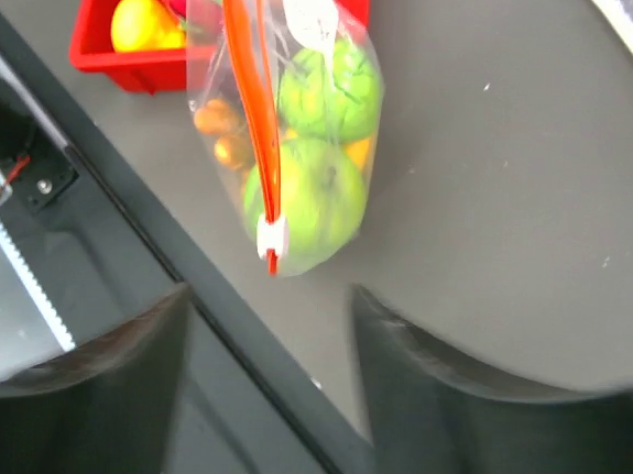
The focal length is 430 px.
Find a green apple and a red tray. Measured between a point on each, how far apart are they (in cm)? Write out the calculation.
Green apple: at (340, 111), depth ≈ 27.7 cm
Red tray: at (150, 73), depth ≈ 43.4 cm
Gap in the image plane ≈ 19.0 cm
Depth gap = 43.4 - 27.7 = 15.7 cm
Total distance = √(gap in the image plane² + depth gap²) = √(19.0² + 15.7²) = 24.6 cm
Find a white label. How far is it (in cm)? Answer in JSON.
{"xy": [310, 10], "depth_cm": 25.7}
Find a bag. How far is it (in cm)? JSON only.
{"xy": [286, 96], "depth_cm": 26.6}
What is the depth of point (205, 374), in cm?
38.8
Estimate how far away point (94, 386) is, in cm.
6.7
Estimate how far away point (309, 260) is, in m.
0.279
